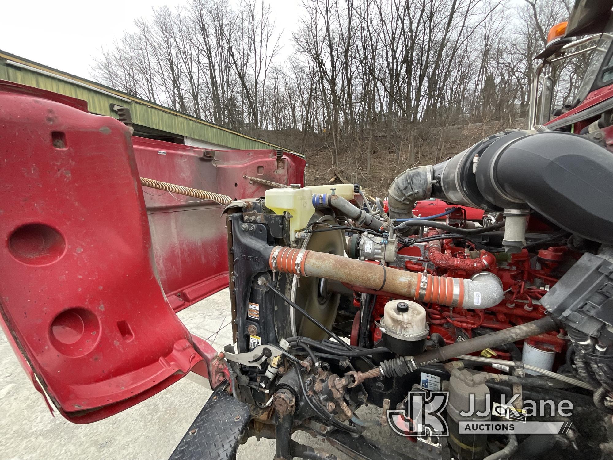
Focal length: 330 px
The distance from the camera to the rusty metal charge air pipe at (390,279) comes out to 1.0 meters.
The distance from the camera to the engine cooling fan comes out to 1.4 meters.
